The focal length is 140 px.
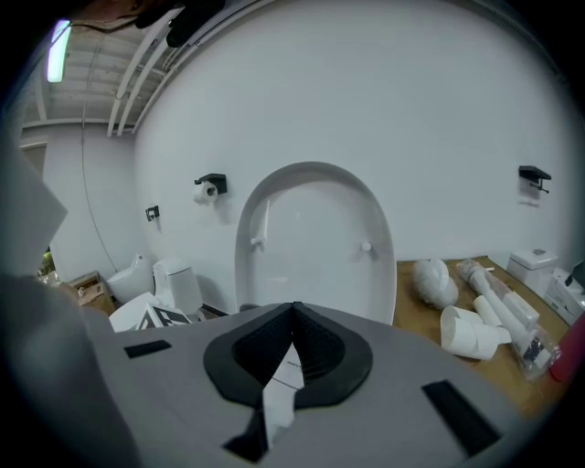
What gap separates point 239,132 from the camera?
1.881 ft

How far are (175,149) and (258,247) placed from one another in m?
1.166

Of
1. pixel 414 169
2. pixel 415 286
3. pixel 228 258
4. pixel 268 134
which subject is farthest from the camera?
pixel 228 258

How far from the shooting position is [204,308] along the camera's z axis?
3.607 ft

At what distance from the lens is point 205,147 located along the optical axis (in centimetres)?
67.3

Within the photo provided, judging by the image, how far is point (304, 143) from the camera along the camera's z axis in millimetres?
488

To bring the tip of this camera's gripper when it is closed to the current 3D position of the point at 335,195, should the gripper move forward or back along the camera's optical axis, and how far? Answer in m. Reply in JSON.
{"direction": "forward", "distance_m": 0.145}

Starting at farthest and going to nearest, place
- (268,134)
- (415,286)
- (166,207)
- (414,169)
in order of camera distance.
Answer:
(166,207) > (268,134) > (414,169) > (415,286)

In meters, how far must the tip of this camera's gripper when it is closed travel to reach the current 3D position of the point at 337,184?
0.221

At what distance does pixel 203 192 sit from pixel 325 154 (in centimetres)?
58.9

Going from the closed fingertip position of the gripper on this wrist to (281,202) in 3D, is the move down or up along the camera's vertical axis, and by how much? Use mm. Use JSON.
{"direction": "up", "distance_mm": 126}

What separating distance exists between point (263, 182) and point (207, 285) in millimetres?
1093

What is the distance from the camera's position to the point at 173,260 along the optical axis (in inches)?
30.30

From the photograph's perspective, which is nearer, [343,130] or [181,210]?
[343,130]

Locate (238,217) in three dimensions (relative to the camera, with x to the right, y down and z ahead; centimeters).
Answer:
(-28.4, -9.3, 69.7)

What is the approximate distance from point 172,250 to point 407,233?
1.780 meters

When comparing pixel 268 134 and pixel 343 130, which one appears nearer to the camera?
pixel 343 130

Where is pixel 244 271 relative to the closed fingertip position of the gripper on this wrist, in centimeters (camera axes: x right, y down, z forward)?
(-12.4, 4.8, 25.8)

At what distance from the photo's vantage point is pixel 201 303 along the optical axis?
80.3 cm

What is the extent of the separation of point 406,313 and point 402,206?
0.363 m

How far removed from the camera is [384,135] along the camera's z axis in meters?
0.377

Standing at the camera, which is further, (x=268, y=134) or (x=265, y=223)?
(x=268, y=134)

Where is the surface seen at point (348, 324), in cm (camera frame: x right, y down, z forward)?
(3.4, 5.4, 7.1)

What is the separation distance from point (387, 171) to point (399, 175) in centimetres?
4.9

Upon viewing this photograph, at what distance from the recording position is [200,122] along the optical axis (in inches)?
25.34

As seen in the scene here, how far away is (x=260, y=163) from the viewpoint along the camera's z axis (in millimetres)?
578

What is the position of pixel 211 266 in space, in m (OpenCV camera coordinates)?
(-0.576, 0.228, 0.898)
